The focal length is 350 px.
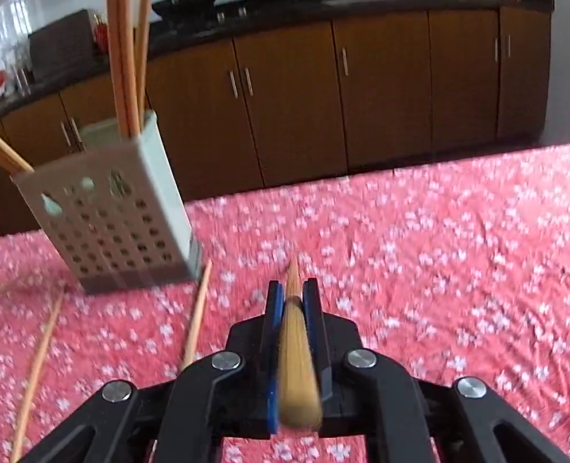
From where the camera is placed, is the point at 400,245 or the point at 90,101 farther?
the point at 90,101

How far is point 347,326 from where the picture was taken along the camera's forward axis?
9.5 cm

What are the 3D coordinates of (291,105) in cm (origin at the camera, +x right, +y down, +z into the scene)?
(2.4, -50.1, 135.5)

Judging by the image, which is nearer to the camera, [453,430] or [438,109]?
[453,430]

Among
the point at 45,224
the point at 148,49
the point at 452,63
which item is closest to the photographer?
the point at 45,224

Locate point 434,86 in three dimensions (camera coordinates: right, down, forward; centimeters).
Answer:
(65.2, -61.9, 134.9)

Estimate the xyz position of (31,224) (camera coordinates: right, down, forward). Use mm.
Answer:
(-1342, -7, 1527)

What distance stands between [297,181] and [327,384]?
1520 millimetres

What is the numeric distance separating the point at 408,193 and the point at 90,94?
1343 mm

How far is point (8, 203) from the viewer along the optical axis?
4.698 feet

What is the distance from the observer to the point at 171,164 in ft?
4.76

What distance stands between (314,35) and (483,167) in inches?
41.16

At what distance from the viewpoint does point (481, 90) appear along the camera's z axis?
4.484 feet

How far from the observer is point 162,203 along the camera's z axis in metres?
0.27

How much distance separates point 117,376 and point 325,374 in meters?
0.23

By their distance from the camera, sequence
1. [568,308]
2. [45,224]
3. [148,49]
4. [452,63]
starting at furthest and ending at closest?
[452,63], [148,49], [45,224], [568,308]

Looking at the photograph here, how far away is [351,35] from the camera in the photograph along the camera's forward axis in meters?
1.20

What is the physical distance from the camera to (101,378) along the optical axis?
0.24 metres

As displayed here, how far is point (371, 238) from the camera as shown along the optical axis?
327 millimetres

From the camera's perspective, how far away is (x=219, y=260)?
33.5 centimetres

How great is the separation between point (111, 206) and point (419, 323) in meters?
0.25

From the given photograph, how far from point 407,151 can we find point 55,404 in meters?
1.60
